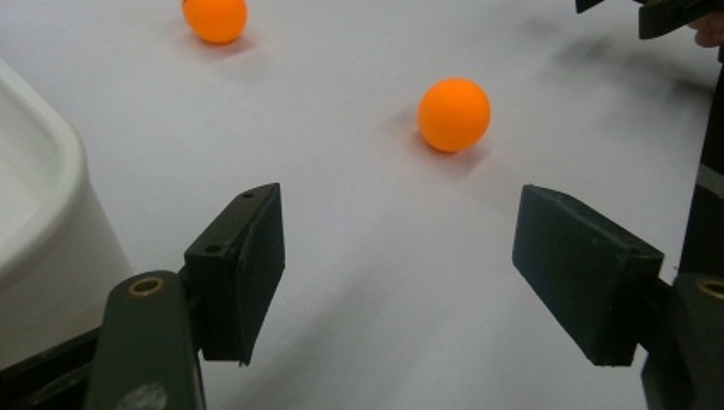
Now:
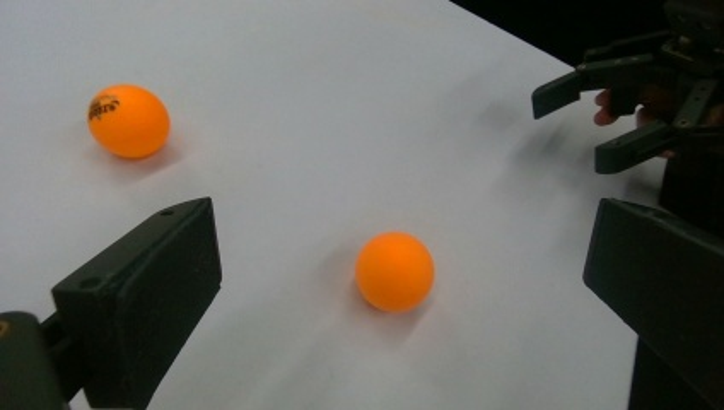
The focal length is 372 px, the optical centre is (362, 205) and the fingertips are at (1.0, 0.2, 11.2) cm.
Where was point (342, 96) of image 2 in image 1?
[392, 11]
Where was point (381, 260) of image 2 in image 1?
[442, 102]
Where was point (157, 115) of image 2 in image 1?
[237, 3]
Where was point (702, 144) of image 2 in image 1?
out of view
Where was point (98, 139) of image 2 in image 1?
[189, 23]
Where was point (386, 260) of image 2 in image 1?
[448, 97]
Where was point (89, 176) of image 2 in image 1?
[183, 56]
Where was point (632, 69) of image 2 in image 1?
out of view
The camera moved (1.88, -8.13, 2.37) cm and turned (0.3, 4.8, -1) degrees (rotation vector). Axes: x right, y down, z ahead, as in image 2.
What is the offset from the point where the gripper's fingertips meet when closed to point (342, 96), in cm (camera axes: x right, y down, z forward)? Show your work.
Same point in image 1: (392, 11)
Lens distortion: small
With the camera's turn undone = (392, 11) rotated by (-0.3, -4.8, 1) degrees = (364, 14)
Shift in y = 14 − 96 = -82 px
Pixels from centre = 14 − 205 = -191 px
Depth = (focal length × move down − pixels from centre × move ahead) / shift = (372 × (-8.13) − (-191) × 2.37) / (-82) = (-3024.36 − (-452.67)) / (-82) = -2571.69 / (-82) = 31.4 cm
Right of the camera = (x − centre x) × depth / focal length = (342 − 362) × 31.4 / 372 = -1.7 cm
Down from the camera = (y − centre y) × depth / focal length = (96 − 205) × 31.4 / 372 = -9.2 cm
Offset = (right, down, depth) − fingertips = (-1.7, -9.2, 31.4) − (1.0, 0.2, 11.2) = (-2.7, -9.4, 20.2) cm
Between the fingers? no
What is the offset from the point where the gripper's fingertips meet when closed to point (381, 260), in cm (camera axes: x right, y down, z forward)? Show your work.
Same point in image 1: (442, 102)
Lens distortion: small
With the camera's turn undone = (442, 102) rotated by (-0.3, -4.8, 1) degrees = (412, 107)
Shift in y = 107 − 260 = -153 px
Pixels from centre = 107 − 205 = -98 px
Depth = (focal length × move down − pixels from centre × move ahead) / shift = (372 × (-8.13) − (-98) × 2.37) / (-153) = (-3024.36 − (-232.26)) / (-153) = -2792.1 / (-153) = 18.2 cm
Right of the camera = (x − centre x) × depth / focal length = (381 − 362) × 18.2 / 372 = 0.9 cm
Down from the camera = (y − centre y) × depth / focal length = (260 − 205) × 18.2 / 372 = 2.7 cm
Offset = (right, down, depth) − fingertips = (0.9, 2.7, 18.2) − (1.0, 0.2, 11.2) = (-0.1, 2.5, 7.0) cm
Between the fingers? no
